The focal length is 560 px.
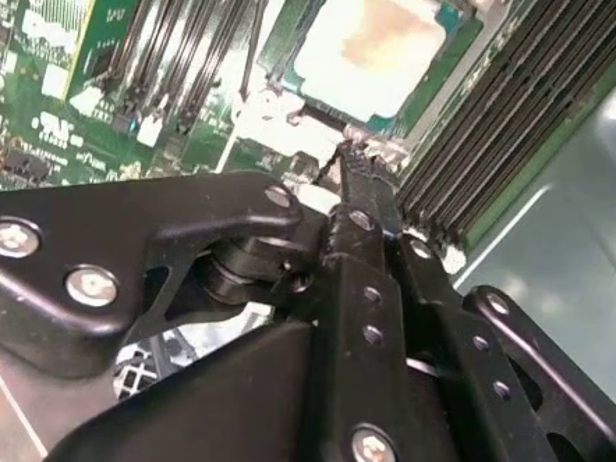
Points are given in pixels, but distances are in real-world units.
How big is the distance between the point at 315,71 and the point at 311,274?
0.343 feet

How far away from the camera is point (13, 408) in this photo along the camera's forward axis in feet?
0.206

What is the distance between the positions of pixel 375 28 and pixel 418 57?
0.061ft

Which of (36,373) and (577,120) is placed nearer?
(36,373)

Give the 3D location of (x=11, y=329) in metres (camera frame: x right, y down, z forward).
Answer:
(-0.035, 0.012, 0.065)

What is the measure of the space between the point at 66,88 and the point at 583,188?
0.604 feet

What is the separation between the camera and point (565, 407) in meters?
0.100

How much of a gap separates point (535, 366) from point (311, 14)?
0.451 ft

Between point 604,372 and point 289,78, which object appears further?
point 289,78

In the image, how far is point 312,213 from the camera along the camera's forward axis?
127 mm

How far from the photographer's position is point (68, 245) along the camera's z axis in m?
0.074

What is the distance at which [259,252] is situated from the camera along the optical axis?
108 millimetres

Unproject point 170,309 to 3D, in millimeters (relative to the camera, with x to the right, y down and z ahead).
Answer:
(-25, 14, 102)

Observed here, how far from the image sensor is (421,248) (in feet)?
0.433

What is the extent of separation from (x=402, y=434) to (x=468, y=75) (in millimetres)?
166

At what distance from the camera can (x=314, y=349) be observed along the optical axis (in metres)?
0.081

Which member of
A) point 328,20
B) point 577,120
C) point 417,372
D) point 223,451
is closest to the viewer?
point 223,451

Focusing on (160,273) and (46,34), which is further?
(46,34)

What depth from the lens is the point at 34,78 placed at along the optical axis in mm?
209

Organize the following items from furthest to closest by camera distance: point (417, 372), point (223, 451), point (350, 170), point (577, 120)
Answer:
1. point (577, 120)
2. point (350, 170)
3. point (417, 372)
4. point (223, 451)

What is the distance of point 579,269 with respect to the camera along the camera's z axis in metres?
0.191

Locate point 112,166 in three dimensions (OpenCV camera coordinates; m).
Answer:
(-0.082, -0.027, 0.231)

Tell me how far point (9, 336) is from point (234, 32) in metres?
0.153
